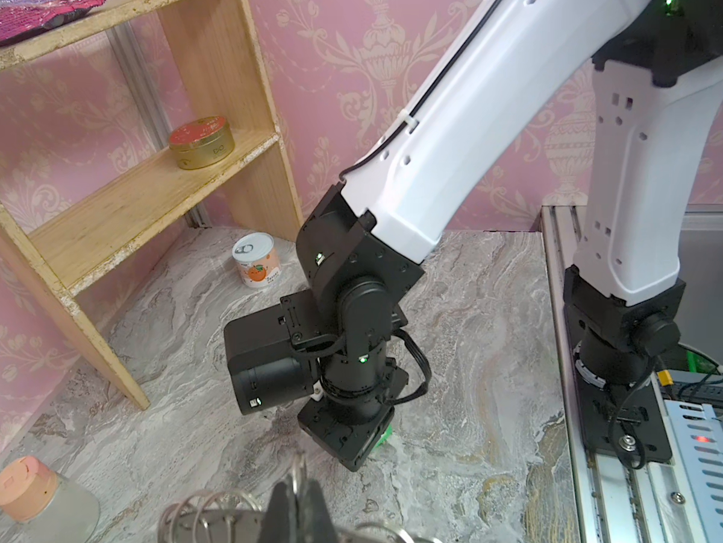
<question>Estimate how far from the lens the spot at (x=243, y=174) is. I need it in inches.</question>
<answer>29.2 inches.</answer>
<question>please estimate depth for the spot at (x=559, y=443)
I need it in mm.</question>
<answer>464 millimetres.</answer>
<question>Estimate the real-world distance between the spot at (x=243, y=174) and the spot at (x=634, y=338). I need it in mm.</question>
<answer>617 millimetres.</answer>
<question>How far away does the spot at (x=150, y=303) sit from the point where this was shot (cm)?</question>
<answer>71.2 centimetres.</answer>
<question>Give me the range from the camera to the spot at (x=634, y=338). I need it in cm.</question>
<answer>42.1 centimetres.</answer>
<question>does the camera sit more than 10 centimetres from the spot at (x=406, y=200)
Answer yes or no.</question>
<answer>Yes.</answer>
